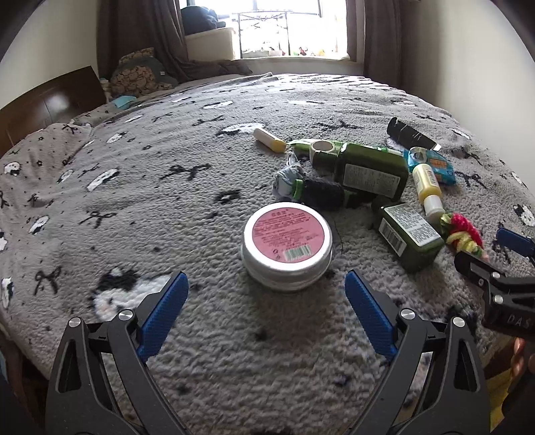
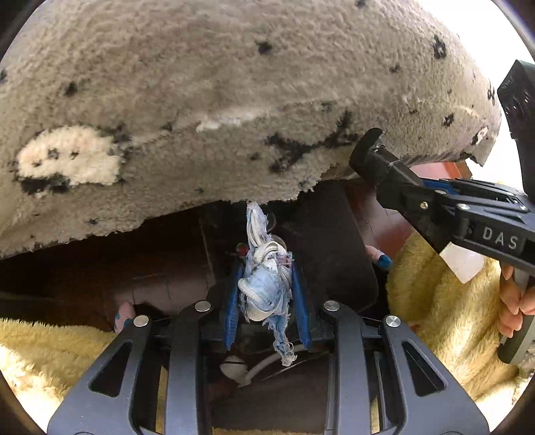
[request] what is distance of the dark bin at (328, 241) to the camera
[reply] As far as I can tell, the dark bin at (328, 241) is 25.8cm from the camera.
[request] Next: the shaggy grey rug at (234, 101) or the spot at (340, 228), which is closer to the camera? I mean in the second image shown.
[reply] Looking at the shaggy grey rug at (234, 101) and the spot at (340, 228), the camera sits closer to the shaggy grey rug at (234, 101).
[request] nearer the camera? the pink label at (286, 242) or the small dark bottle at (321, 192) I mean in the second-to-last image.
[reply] Of the pink label at (286, 242) and the small dark bottle at (321, 192), the shallower in depth is the pink label.
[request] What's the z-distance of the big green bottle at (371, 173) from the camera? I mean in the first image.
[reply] The distance from the camera to the big green bottle at (371, 173) is 18.7cm.
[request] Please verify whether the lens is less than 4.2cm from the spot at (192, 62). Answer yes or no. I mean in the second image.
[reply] no
